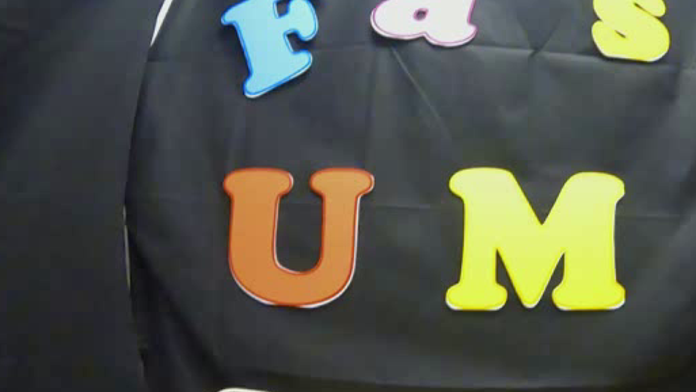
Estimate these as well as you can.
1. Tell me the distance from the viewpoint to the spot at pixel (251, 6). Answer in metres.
0.95 m.
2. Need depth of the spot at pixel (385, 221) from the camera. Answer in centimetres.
80 cm.
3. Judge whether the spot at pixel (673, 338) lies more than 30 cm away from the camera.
Yes.
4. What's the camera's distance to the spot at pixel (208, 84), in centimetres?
93 cm.
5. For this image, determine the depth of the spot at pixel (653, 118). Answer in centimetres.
69 cm.
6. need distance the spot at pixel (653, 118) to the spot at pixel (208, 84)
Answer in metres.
0.95 m.
